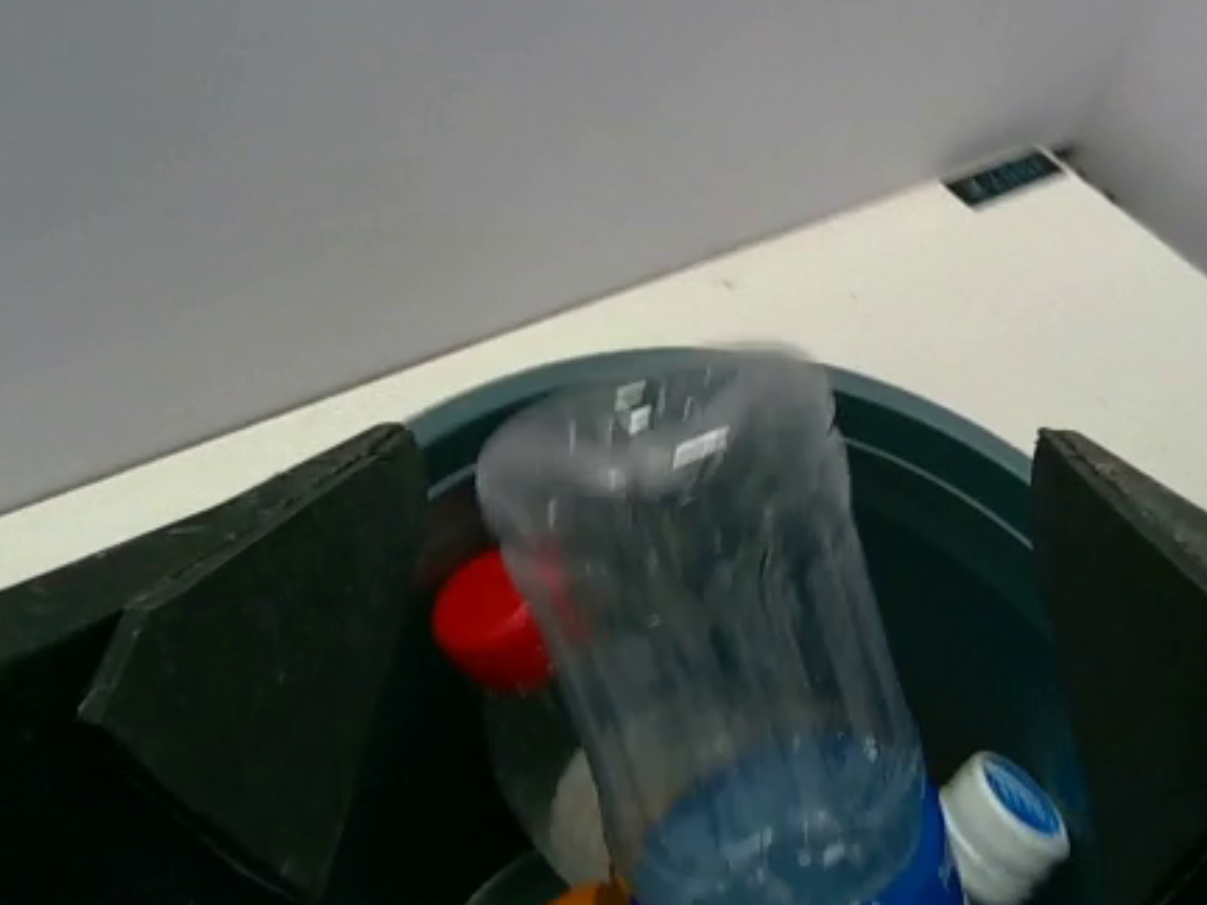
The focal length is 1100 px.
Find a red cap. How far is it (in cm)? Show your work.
Position in the image: (487, 632)
Endpoints: (457, 574), (516, 691)
Apparent span = √((516 − 457)² + (691 − 574)²) = 131 px
True span ≈ 3.2 cm
Depth = focal length × true span ÷ apparent span = 1100 × 3.2 ÷ 131 = 26.9 cm
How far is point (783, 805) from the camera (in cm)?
20.7
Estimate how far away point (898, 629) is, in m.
0.320
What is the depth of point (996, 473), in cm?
28.5
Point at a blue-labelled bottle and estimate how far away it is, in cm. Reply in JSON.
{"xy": [741, 889], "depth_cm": 20.5}
